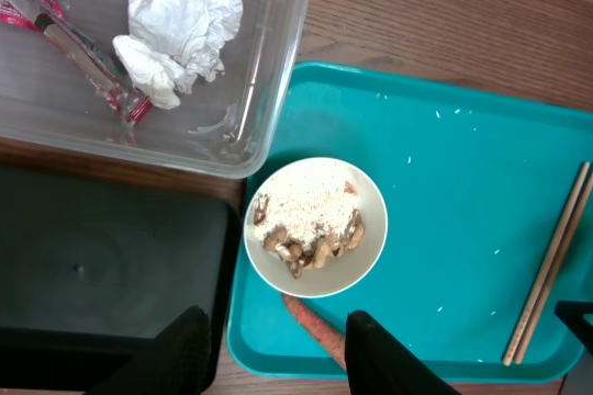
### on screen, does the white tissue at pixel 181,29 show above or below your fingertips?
above

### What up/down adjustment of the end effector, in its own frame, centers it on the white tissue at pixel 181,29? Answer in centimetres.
up by 6.9

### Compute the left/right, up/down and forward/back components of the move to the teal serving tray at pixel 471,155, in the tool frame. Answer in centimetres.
right by 18.7 / down by 4.2 / forward by 26.0

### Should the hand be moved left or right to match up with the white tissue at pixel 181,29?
left

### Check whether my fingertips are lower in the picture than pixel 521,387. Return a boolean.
false

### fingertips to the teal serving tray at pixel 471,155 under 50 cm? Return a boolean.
true

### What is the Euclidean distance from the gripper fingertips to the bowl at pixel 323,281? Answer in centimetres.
22.6

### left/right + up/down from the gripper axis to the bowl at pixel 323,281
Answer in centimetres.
right by 3.8 / down by 13.2

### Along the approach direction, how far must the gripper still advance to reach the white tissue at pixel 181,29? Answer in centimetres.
20.7

